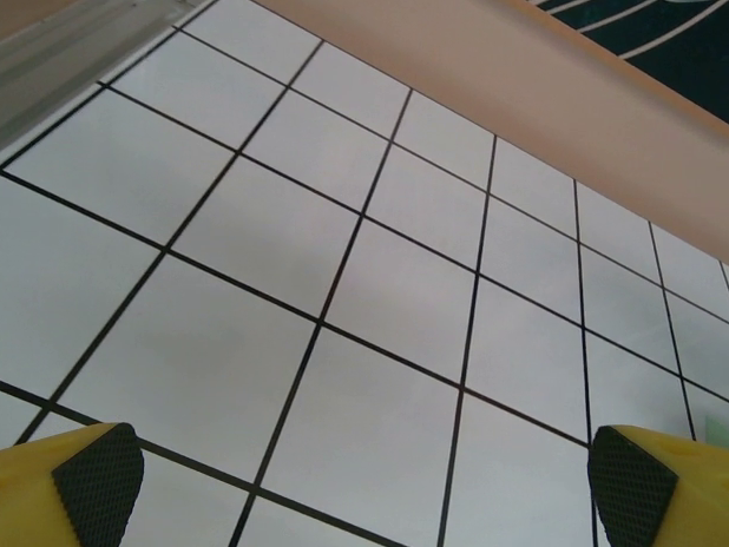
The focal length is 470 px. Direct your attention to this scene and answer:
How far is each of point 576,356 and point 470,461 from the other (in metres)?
0.14

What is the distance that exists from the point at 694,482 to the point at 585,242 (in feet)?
1.36

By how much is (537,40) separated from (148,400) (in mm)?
435

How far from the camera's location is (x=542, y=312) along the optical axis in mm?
366

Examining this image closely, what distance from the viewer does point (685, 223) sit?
525 millimetres

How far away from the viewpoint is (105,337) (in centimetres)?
22.9

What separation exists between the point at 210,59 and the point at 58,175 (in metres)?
0.17

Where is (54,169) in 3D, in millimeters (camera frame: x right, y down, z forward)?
(-182, -61, 269)

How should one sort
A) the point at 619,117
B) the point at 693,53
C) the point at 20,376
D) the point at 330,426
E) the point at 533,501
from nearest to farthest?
the point at 20,376 → the point at 330,426 → the point at 533,501 → the point at 693,53 → the point at 619,117

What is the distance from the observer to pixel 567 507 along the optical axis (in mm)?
279

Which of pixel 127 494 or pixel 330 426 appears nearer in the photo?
pixel 127 494

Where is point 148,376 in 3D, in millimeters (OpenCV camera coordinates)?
(-107, 51, 227)

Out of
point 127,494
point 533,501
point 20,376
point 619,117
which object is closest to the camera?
point 127,494

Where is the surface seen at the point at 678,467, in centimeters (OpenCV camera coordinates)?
(4.9, 3.0, 7.2)

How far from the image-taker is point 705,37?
39.7 centimetres

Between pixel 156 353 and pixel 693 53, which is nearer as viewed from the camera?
pixel 156 353

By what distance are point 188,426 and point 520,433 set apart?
0.20m

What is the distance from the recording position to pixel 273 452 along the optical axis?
231mm

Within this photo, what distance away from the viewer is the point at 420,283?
33.2 cm

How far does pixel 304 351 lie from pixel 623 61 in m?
0.39

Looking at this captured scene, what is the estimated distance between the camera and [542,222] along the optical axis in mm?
433

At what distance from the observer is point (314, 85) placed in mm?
413

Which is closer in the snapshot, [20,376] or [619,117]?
[20,376]
